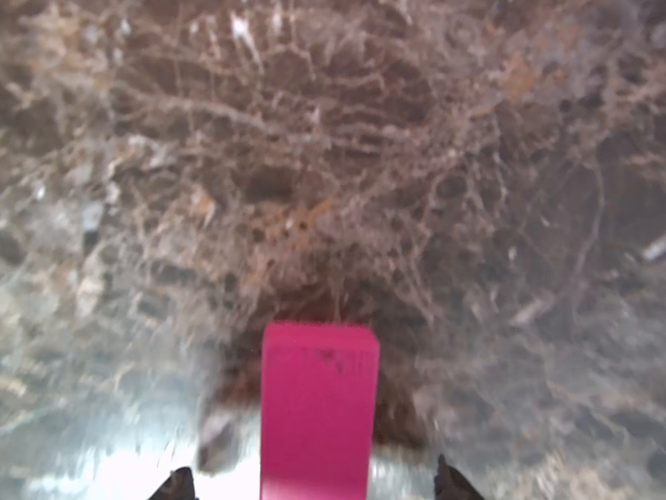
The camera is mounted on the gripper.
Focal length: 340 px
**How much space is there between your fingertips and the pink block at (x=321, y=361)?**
about 38 millimetres

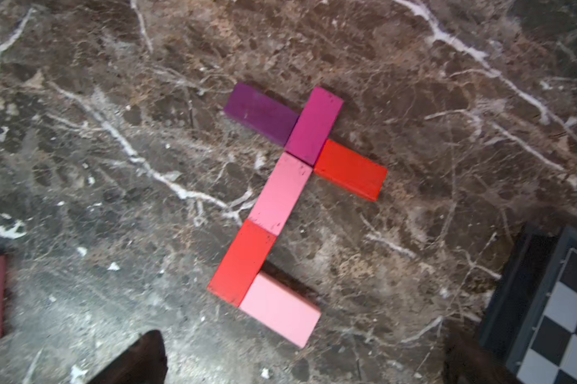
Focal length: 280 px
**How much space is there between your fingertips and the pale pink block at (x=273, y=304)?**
about 140 millimetres

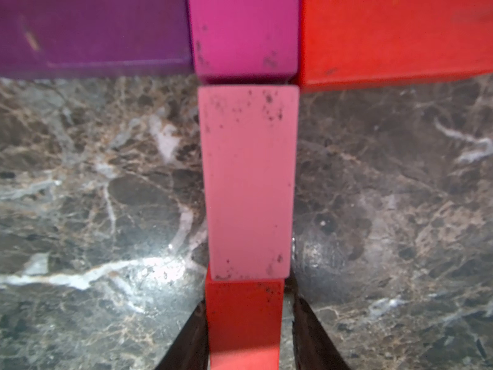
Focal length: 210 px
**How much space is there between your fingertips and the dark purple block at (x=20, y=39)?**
about 113 millimetres

